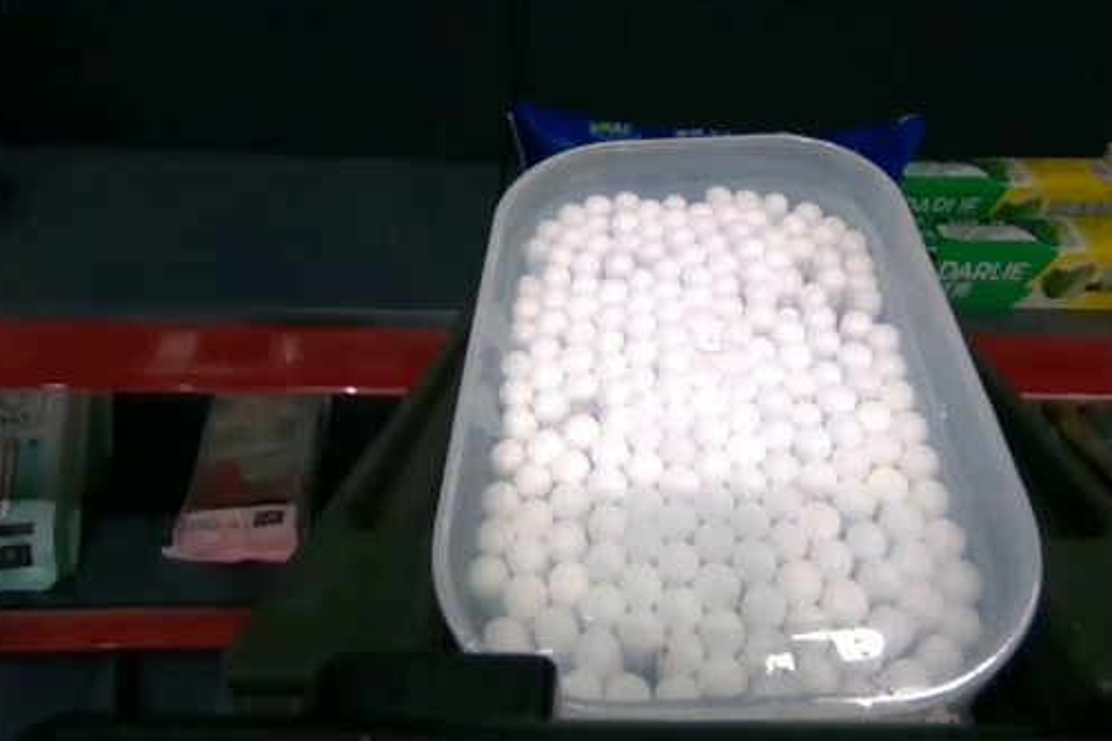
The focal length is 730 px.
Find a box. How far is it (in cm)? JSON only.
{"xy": [1053, 262], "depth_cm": 39.3}
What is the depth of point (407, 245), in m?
0.423
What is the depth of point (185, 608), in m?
0.692
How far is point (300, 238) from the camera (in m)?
0.421
